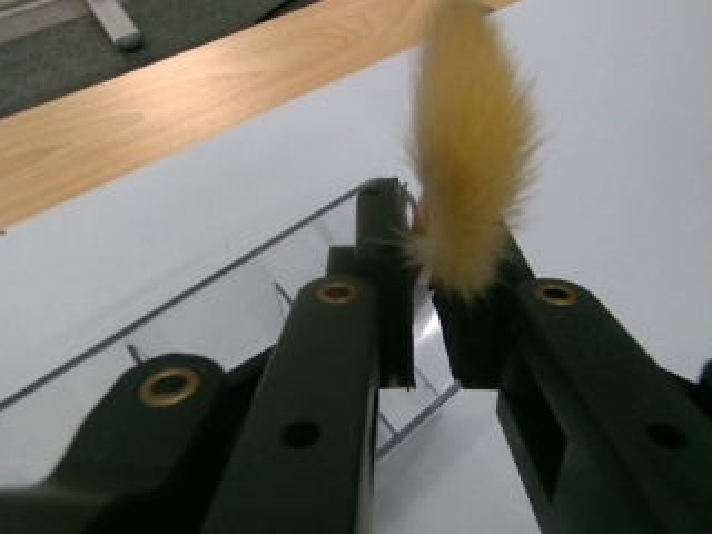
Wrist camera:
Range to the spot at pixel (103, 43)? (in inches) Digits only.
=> 50.2
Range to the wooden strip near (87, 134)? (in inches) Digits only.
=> 12.1
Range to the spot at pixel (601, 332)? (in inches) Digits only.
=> 2.7
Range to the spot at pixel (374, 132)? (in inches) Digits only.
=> 11.4
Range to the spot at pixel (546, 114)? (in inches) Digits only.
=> 11.9
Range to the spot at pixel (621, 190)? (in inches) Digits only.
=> 10.8
